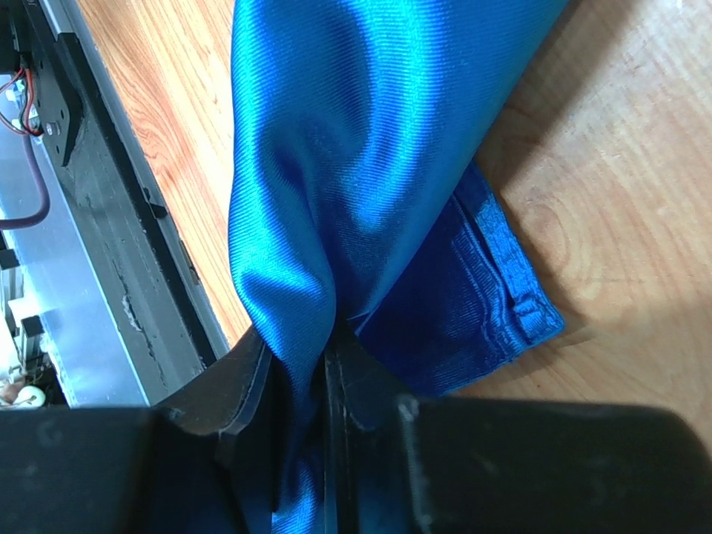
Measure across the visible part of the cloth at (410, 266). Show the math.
True size ≈ 6.6 cm
Edge pixels: (230, 265), (529, 267)
Apparent size = √((529 − 230)² + (267 − 265)²) = 299 px
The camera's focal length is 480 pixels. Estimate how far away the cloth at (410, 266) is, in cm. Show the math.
Depth = focal length × true size ÷ apparent size = 480 × 6.6 ÷ 299 = 10.6 cm
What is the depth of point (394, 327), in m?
0.133
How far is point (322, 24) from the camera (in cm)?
9.7
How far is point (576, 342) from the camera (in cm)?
10.2
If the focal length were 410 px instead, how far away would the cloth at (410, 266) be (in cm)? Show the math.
Depth = focal length × true size ÷ apparent size = 410 × 6.6 ÷ 299 = 9.1 cm
